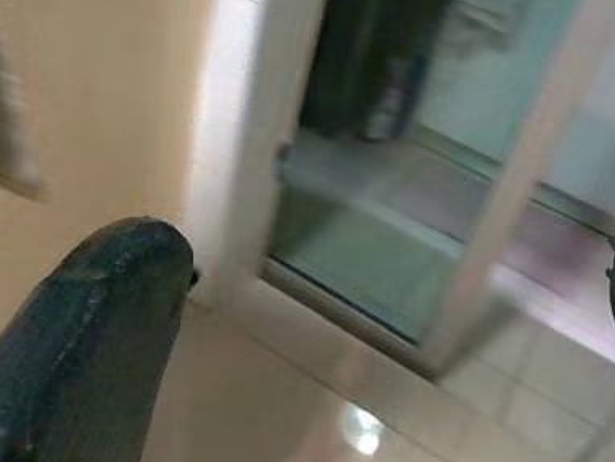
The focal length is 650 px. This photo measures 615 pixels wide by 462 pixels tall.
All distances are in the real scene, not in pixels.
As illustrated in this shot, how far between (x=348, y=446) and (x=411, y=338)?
222 mm

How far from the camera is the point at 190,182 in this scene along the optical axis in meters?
1.016

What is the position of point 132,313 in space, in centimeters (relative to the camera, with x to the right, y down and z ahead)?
(-2.1, 1.0, 8.1)

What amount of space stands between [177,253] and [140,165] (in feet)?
2.813

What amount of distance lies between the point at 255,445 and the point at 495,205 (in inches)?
19.33

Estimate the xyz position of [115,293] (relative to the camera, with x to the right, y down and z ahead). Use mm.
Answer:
(-22, 7, 77)

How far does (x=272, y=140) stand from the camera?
1.025m

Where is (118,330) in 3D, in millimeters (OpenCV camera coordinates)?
(-21, 11, 77)

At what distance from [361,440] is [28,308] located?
38.26 inches

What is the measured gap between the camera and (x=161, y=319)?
93 mm

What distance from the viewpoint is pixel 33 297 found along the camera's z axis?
3.01 inches

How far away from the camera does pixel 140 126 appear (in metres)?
0.887

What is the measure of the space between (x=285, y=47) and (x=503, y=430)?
2.227ft

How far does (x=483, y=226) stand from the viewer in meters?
0.955

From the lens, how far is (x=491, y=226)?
950 millimetres

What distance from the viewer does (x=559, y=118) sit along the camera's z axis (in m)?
0.856

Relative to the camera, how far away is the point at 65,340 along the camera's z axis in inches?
2.67

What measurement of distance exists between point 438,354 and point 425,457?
17.4 cm
